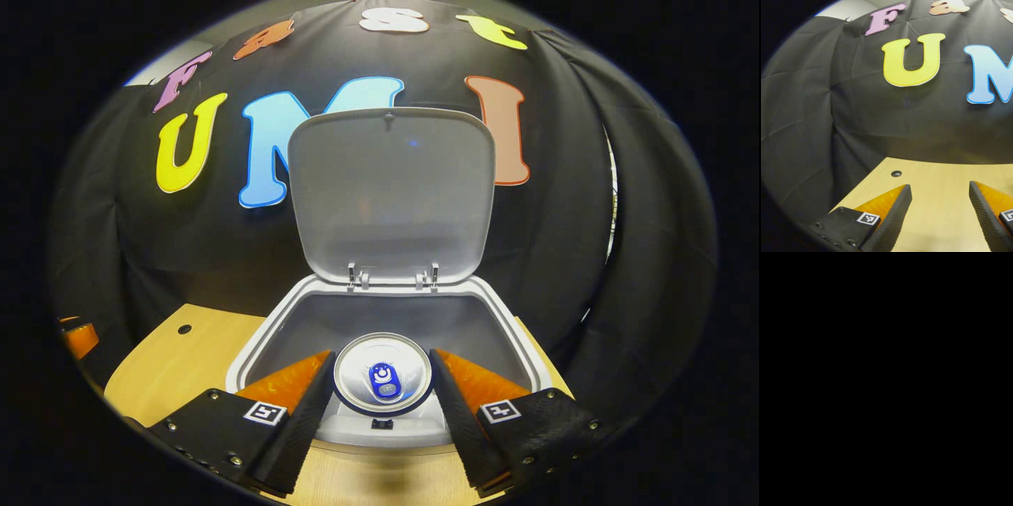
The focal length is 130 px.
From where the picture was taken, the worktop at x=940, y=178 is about 53.2 cm away.
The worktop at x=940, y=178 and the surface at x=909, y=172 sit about 17.6 cm from each other.
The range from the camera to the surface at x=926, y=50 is 50.2 cm.
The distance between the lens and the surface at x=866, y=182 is 61.9 cm.
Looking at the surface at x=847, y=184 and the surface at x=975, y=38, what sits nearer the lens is the surface at x=975, y=38.
